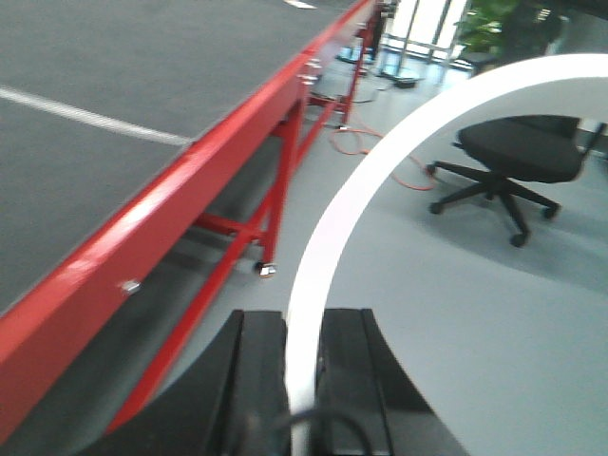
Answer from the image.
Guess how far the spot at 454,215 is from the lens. Depth: 2.25 m.
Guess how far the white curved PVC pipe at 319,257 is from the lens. Depth: 0.11 m.
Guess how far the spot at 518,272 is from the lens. Depth: 1.96 m.
